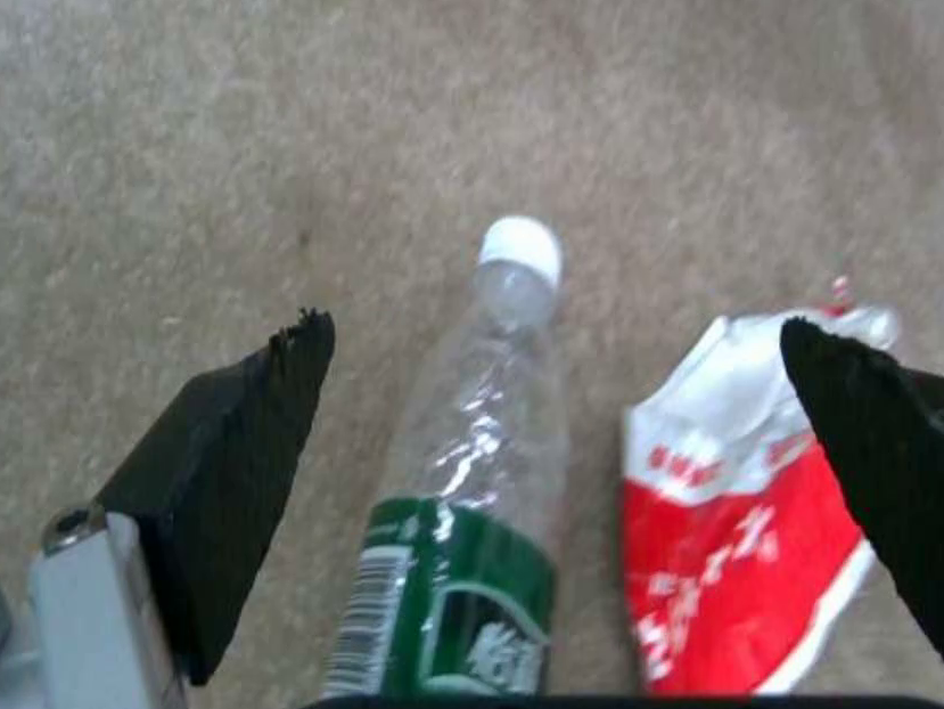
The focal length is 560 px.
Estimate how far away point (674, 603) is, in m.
0.184
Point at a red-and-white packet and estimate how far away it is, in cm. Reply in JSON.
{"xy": [748, 554], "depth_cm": 21.1}
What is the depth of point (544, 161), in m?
0.267
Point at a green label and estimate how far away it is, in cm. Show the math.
Pixel: (448, 611)
Edges: (352, 594), (549, 616)
Size in the image = sqrt((549 - 352)**2 + (616 - 594)**2) = 198 px
Physical size ~ 5.4 cm
Depth = focal length * physical size / size in the image = 560 * 5.4 / 198 = 15.3 cm
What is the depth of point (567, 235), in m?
0.257
